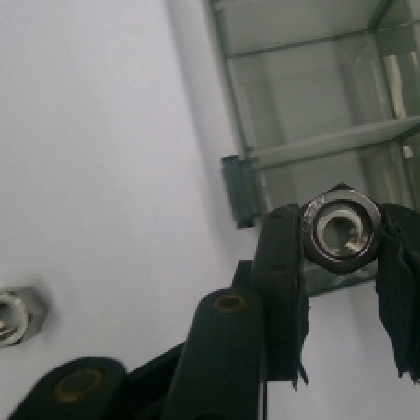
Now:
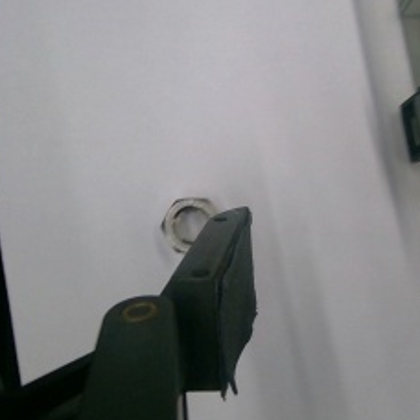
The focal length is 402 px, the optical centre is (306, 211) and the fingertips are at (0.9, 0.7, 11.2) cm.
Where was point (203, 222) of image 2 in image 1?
[15, 316]
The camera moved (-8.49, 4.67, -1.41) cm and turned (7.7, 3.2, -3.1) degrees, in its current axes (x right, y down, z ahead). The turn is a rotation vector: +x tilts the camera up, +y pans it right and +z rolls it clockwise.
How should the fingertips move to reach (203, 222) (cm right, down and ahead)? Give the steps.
Match in image 1: (15, 316)
Lens distortion: small
Corrected for the turn = (15, 316) rotated by (-7.7, -3.2, 3.1) degrees = (-42, 364)
Disparity in x = -42 - 203 = -245 px
Pixels from centre = -42 - 306 = -348 px
Depth = (focal length · move right - pixels from centre · move ahead) / disparity = (402 · (-8.49) - (-348) · (-1.41)) / (-245) = (-3412.98 - 490.68) / (-245) = -3903.66 / (-245) = 15.9 cm
Right of the camera = (x - centre x) · depth / focal length = (203 - 306) · 15.9 / 402 = -4.1 cm
Down from the camera = (y - centre y) · depth / focal length = (222 - 211) · 15.9 / 402 = 0.4 cm
From the fingertips = (right, down, depth) - fingertips = (-4.1, 0.4, 15.9) - (0.9, 0.7, 11.2) = (-5.0, -0.3, 4.7) cm
Is that point where the fingertips would close? no
